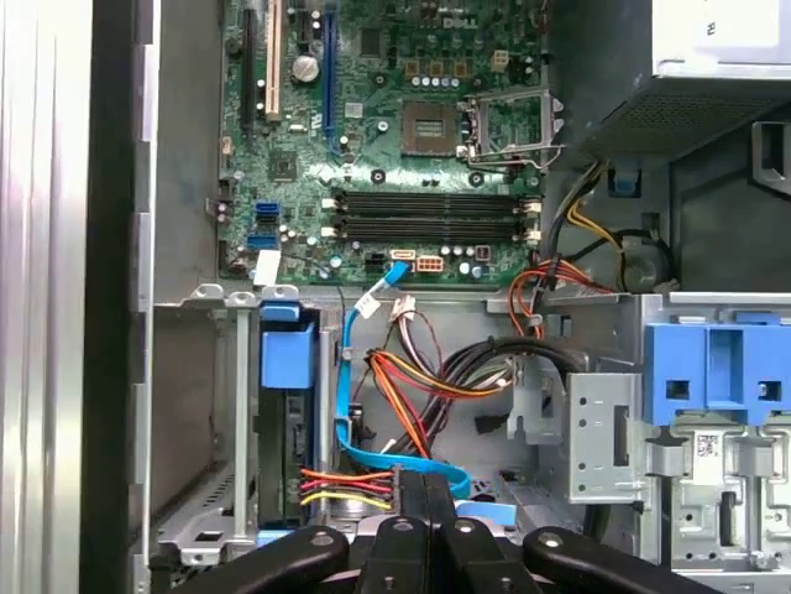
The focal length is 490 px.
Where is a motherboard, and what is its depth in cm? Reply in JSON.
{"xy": [391, 124], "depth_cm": 37.7}
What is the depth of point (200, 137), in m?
0.34
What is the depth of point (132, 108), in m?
0.22
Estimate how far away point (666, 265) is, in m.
0.39
